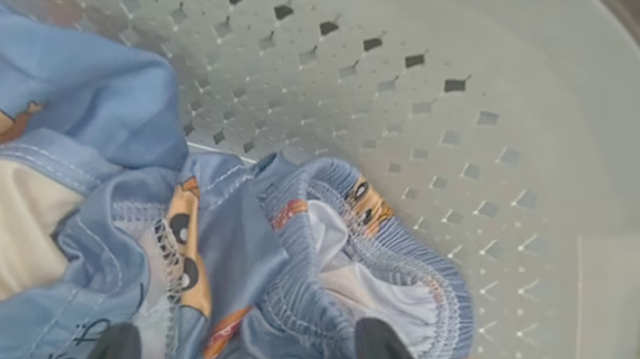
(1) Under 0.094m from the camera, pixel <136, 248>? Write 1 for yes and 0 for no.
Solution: 0
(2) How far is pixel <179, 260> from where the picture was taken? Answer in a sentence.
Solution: The depth is 0.136m.
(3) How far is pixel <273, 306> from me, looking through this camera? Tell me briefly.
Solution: Looks like 0.138m.
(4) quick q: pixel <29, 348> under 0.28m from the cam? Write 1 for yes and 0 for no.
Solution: 1
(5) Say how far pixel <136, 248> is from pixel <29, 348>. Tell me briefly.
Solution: About 0.034m.
